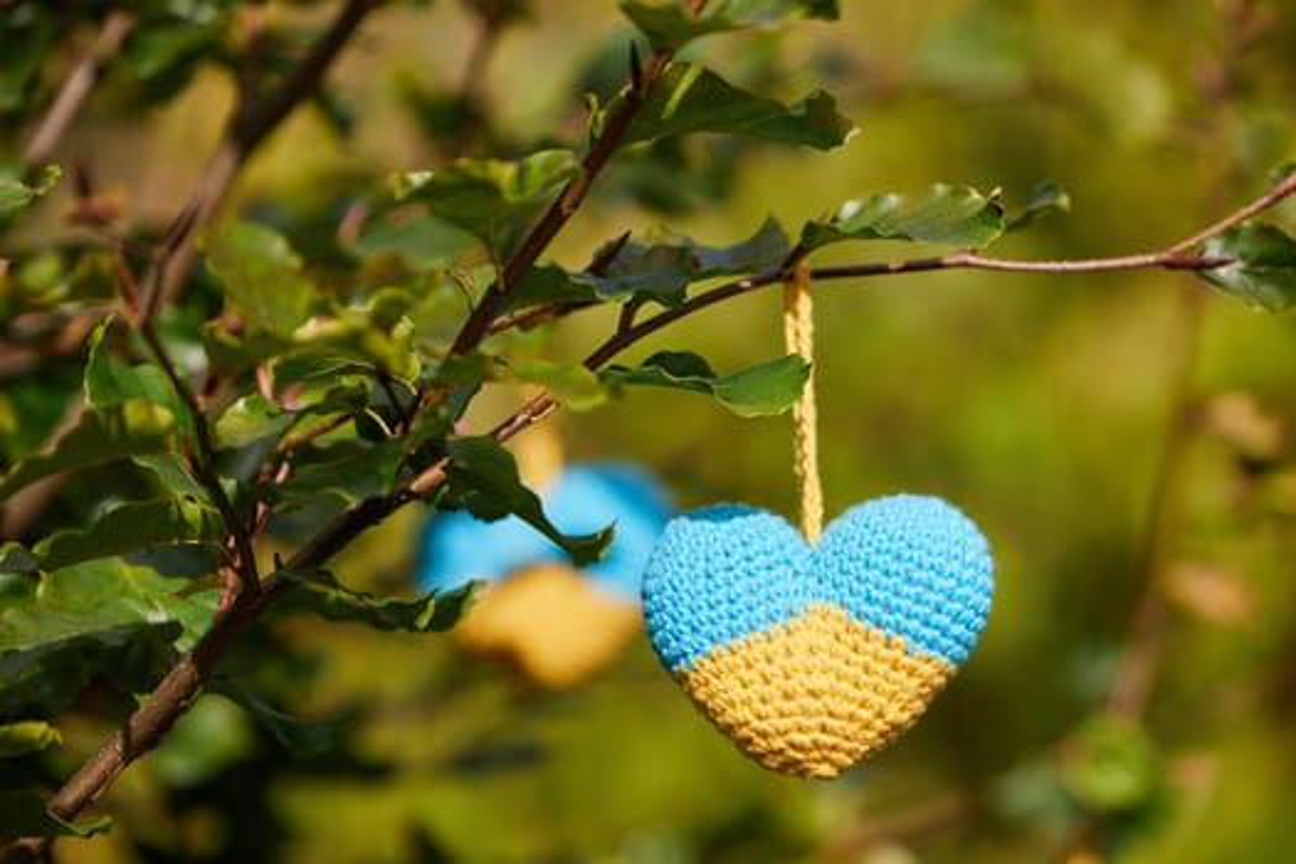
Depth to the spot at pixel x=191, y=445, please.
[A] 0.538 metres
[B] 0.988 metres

A

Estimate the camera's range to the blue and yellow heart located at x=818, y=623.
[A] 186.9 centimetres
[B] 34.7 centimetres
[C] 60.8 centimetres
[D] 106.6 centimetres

C

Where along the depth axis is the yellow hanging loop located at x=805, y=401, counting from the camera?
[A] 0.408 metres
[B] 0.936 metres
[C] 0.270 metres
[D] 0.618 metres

D

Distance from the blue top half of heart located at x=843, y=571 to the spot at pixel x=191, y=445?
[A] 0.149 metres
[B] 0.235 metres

A

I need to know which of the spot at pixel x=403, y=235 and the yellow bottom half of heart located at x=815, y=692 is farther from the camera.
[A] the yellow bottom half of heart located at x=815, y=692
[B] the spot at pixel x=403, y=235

B

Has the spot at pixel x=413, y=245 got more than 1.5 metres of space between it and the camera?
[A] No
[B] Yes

A

